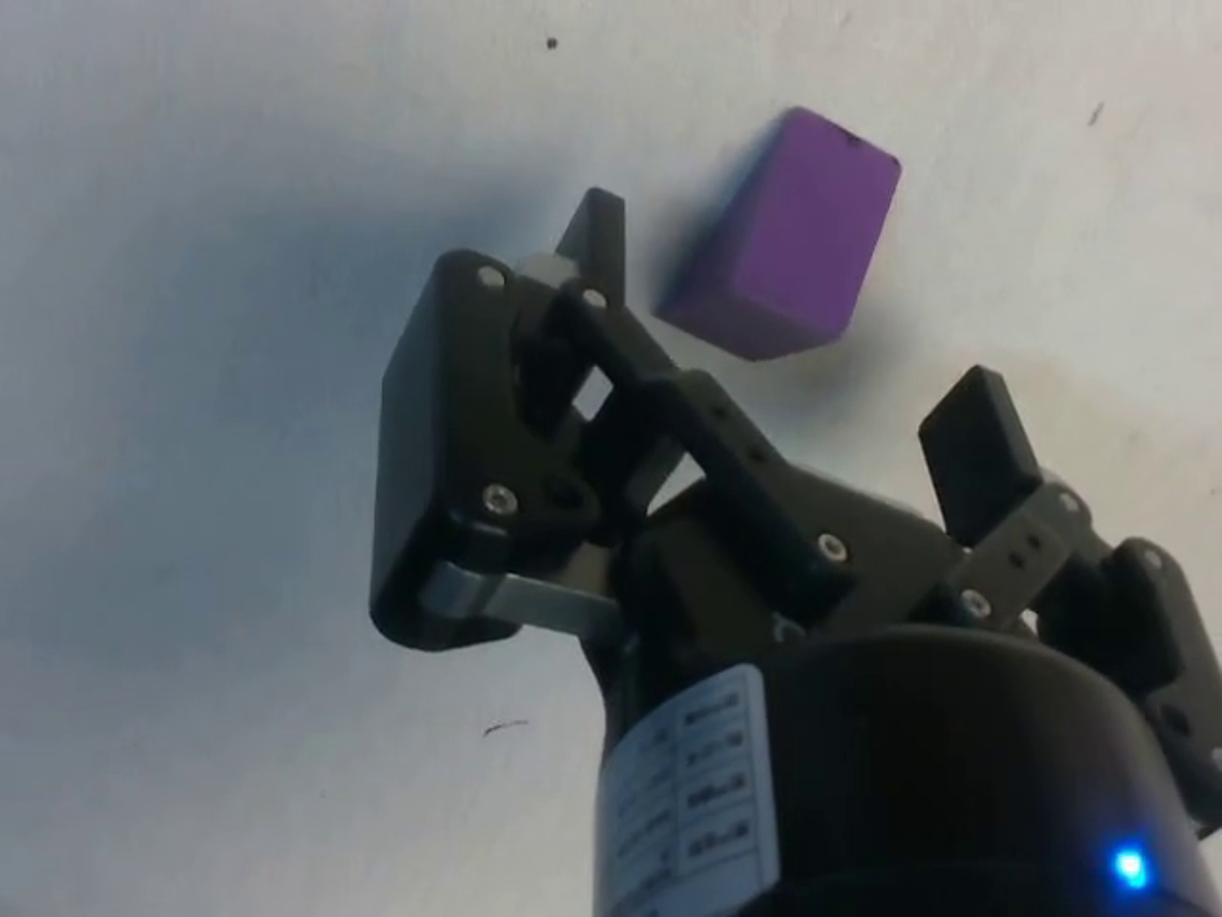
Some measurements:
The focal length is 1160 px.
**Question:** Planning a pinch grasp: is the block narrower than the 7 cm finger gap?
A: Yes
B: No
**Answer:** A

**Question:** Depth of the block from the viewer?
A: 16.0 cm
B: 35.5 cm
C: 23.8 cm
**Answer:** C

**Question:** How long is the block, measured along its longest visible side?
A: 9.2 cm
B: 5.7 cm
**Answer:** B

